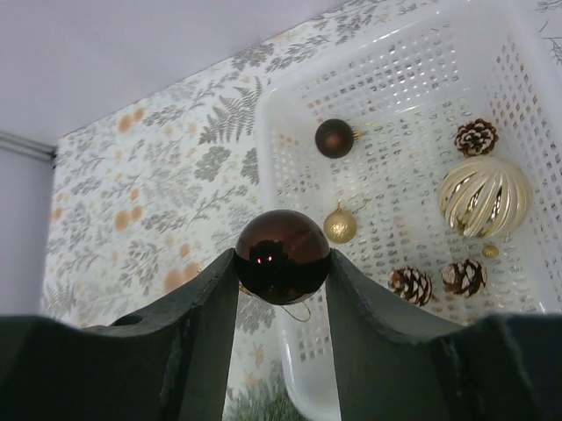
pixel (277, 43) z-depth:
53.6 centimeters
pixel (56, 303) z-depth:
68.1 centimeters
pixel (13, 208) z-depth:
76.7 centimeters
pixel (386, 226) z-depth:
40.0 centimeters
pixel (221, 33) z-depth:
53.2 centimeters
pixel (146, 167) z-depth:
63.0 centimeters
